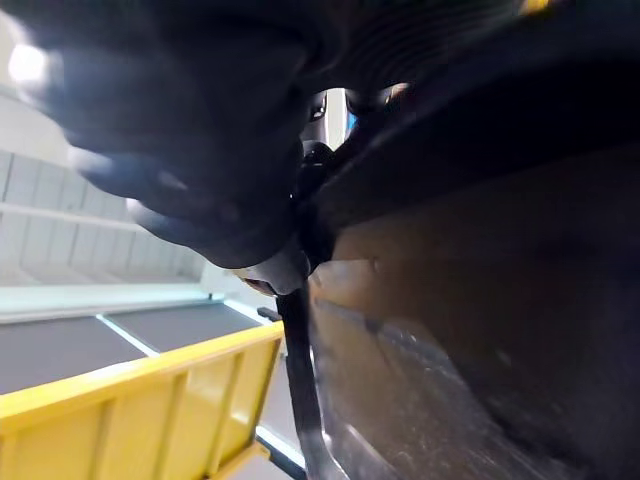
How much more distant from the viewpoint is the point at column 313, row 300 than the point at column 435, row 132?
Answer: 7.9 centimeters
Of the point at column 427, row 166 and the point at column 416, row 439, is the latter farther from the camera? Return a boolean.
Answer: true
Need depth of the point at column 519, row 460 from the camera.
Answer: 7.1 centimeters
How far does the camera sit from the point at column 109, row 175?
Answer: 6.0 centimeters
